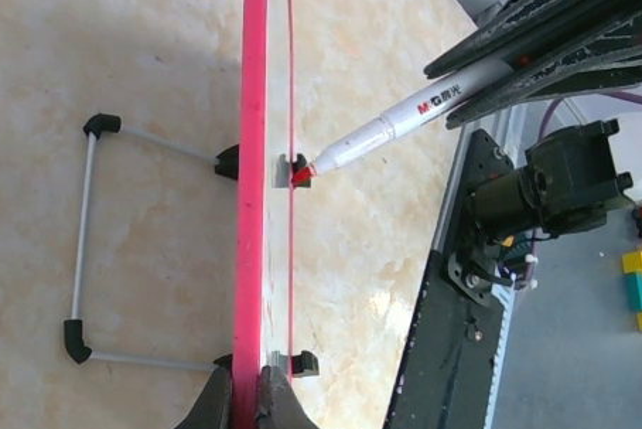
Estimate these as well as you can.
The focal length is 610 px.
[request] Need the left-right offset of the marker wrt the fingertips.
A. left: 6.7 cm B. right: 6.7 cm
[reply] B. right: 6.7 cm
[request] How far must the jaws travel forward to reach the level of the marker?
A. 9.4 cm B. 6.2 cm
[reply] A. 9.4 cm
